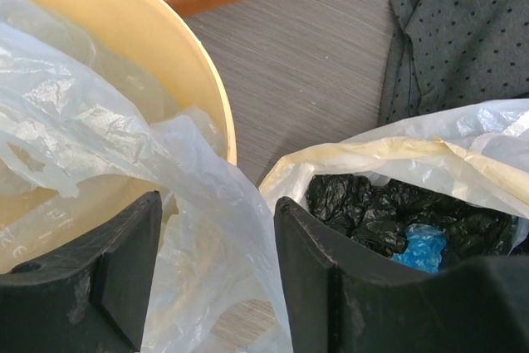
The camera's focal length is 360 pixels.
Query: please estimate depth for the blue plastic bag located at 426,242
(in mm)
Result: 374 mm
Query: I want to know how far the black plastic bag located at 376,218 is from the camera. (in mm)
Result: 380 mm
